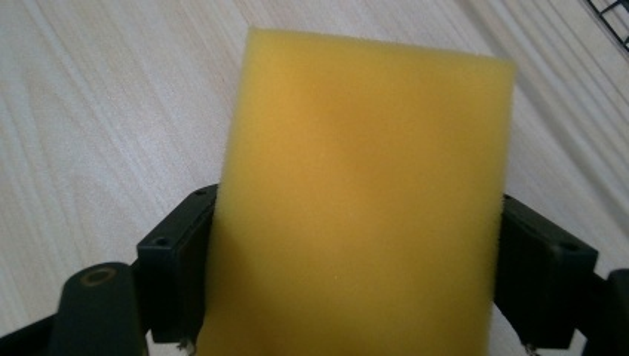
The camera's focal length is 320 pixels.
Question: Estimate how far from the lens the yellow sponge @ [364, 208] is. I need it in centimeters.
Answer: 6.7 cm

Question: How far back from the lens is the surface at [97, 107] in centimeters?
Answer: 11.8 cm

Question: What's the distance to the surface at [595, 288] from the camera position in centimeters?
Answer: 6.0 cm

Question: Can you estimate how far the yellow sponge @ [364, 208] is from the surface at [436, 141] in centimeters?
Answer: 2.1 cm

